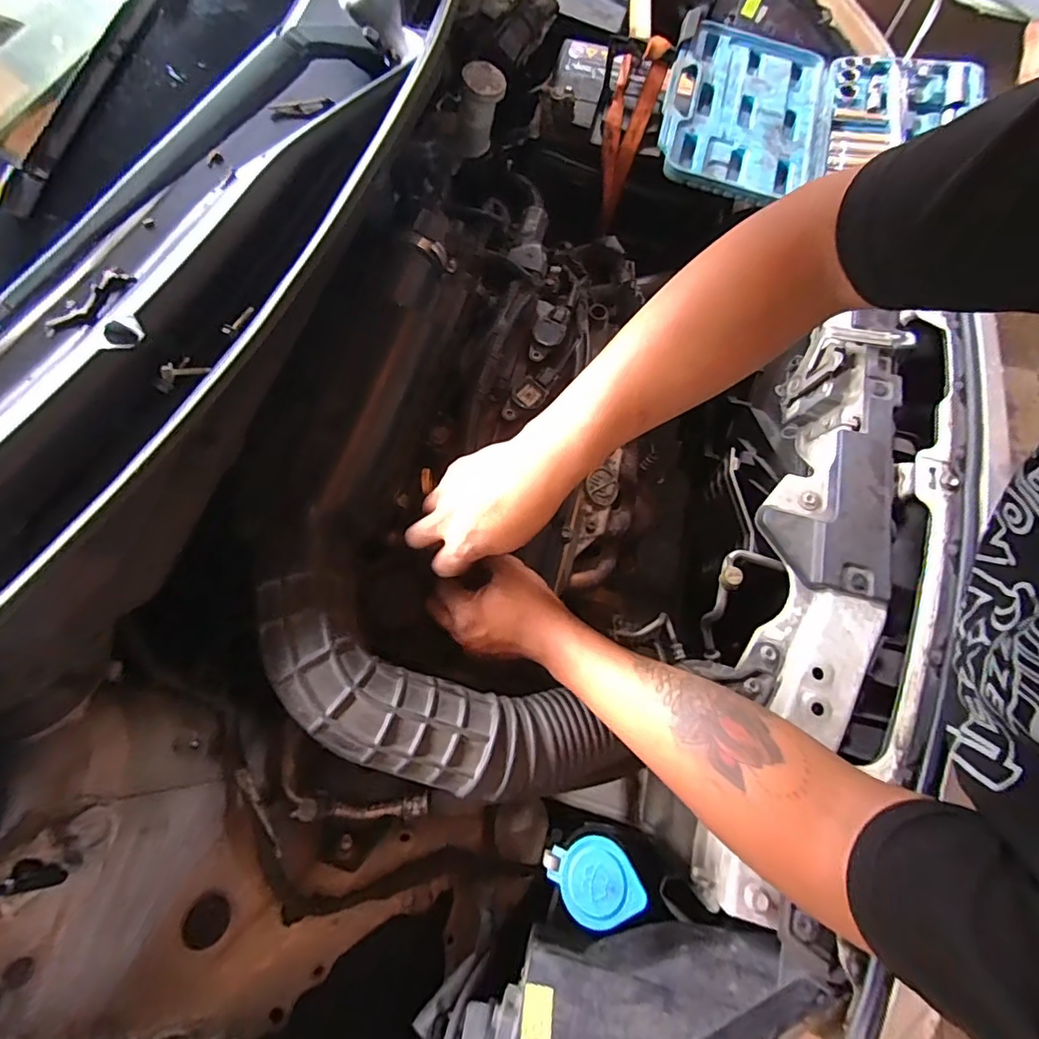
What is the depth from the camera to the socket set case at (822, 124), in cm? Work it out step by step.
Edge pixels: (677, 53), (983, 102)
Actual size across the line of sight: about 38.9 cm
Apparent size = sqrt((983 - 677)^2 + (102 - 53)^2) = 310 px
Focal length: about 520 px
Distance from the camera = focal length * actual size / apparent size = 520 * 38.9 / 310 = 65.3 cm
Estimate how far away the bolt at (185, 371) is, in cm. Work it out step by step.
Edge pixels: (159, 372), (209, 373)
Actual size across the line of sight: about 3.5 cm
Apparent size = sqrt((209 - 159)^2 + (373 - 372)^2) = 50 px
Distance from the camera = focal length * actual size / apparent size = 520 * 3.5 / 50 = 36.4 cm
